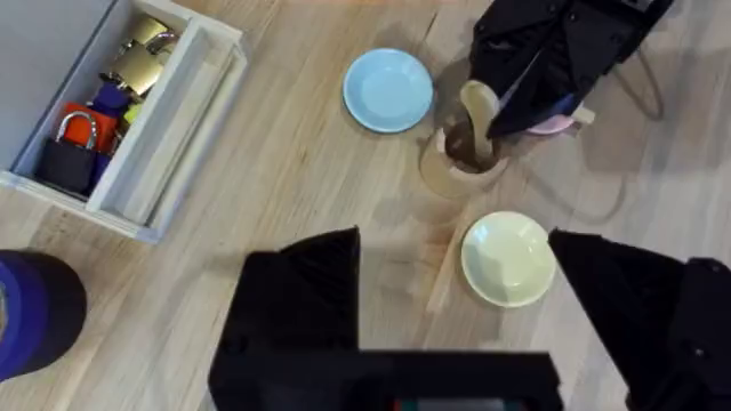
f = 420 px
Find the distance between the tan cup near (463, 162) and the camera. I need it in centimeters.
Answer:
That's 33.6 centimeters.
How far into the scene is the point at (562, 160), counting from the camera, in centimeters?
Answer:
I'd estimate 37.6 centimeters.
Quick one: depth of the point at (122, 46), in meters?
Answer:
0.352 meters, roughly.
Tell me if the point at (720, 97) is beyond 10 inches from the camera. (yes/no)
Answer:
Yes.
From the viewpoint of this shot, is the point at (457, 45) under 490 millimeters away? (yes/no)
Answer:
Yes.
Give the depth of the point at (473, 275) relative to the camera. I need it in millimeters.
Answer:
343 millimeters from the camera.
